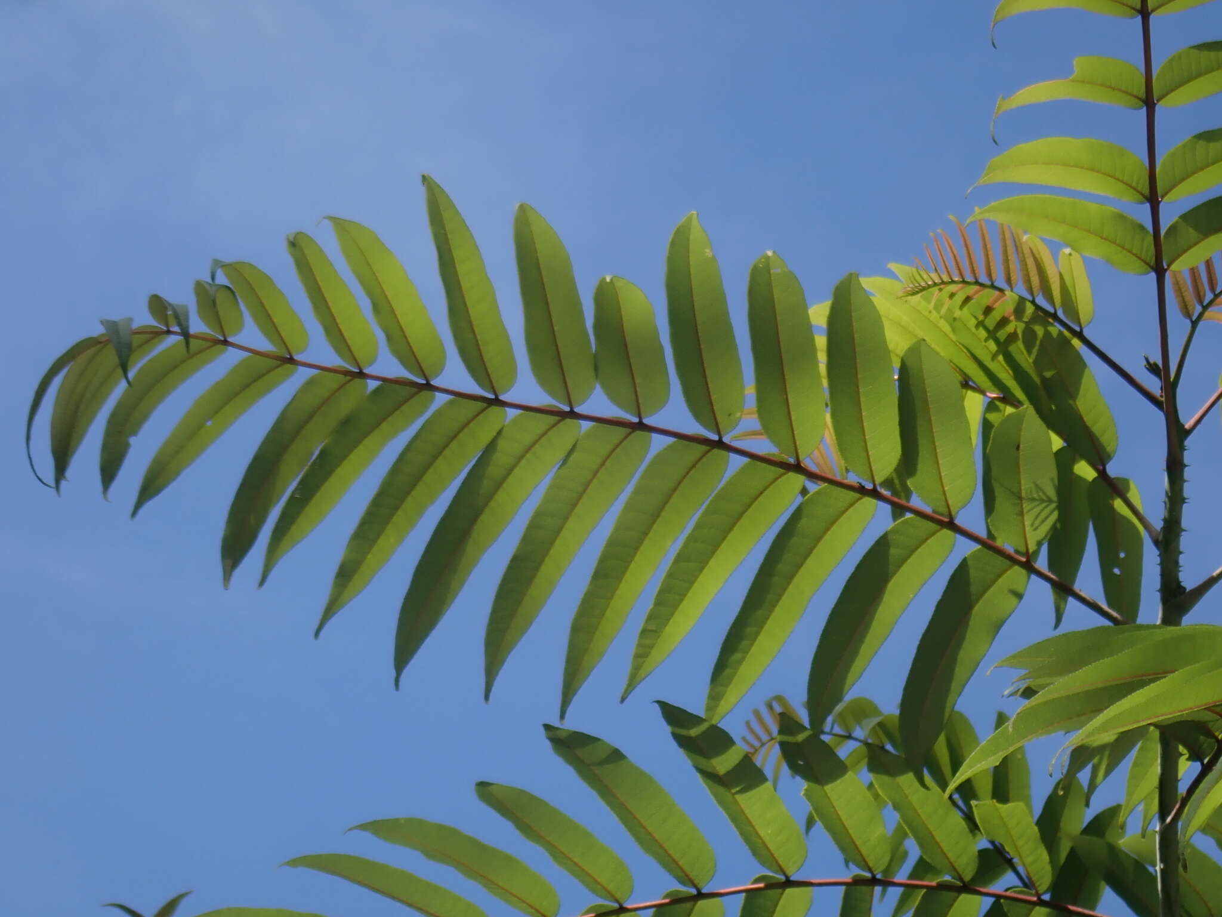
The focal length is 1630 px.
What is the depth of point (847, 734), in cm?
81.2
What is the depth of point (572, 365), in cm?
68.2
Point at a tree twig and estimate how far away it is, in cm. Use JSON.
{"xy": [706, 445], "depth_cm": 67.6}
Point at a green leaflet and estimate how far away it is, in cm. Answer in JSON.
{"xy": [638, 550], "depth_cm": 66.7}
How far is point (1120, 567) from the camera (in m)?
0.700
